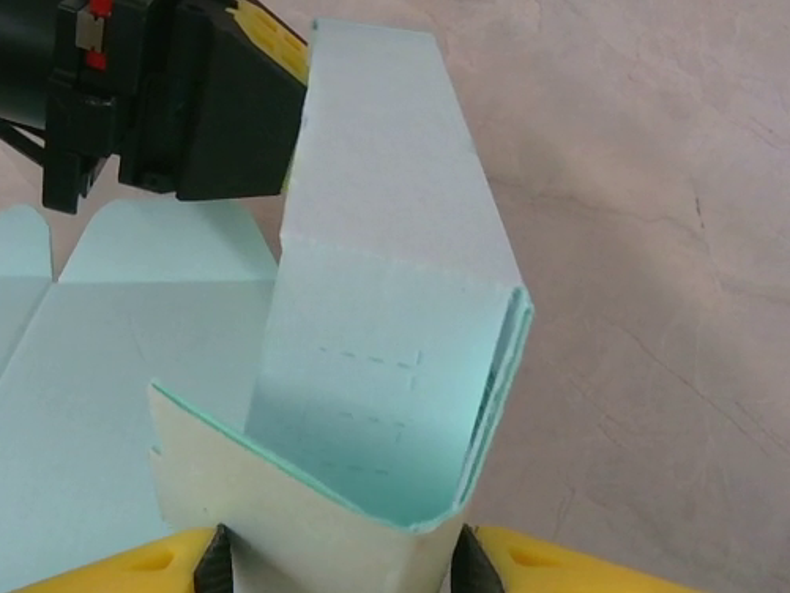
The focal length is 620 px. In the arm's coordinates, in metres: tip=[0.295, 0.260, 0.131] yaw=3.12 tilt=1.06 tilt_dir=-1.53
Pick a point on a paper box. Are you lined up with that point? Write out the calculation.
Paper box: at (371, 262)
Going straight down, the gripper lands at: (341, 560)
Offset right in the image: about 0.007 m
Offset up in the image: about 0.033 m
Image right, in the arm's axes = (cos(yaw), sin(yaw)) = (cos(3.12), sin(3.12)) = (-1.000, 0.022)
Image up, in the arm's axes = (-sin(yaw), cos(yaw)) = (-0.022, -1.000)
Move = offset right * image right + offset up * image up = 0.007 * (-1.000, 0.022) + 0.033 * (-0.022, -1.000) = (-0.008, -0.033) m
New position = tip + move = (0.295, 0.260) + (-0.008, -0.033) = (0.287, 0.227) m
Length of the move = sqrt((-0.008)^2 + (-0.033)^2) = 0.034 m
Lined up (within 0.02 m)? 0.034 >= 0.02, so no
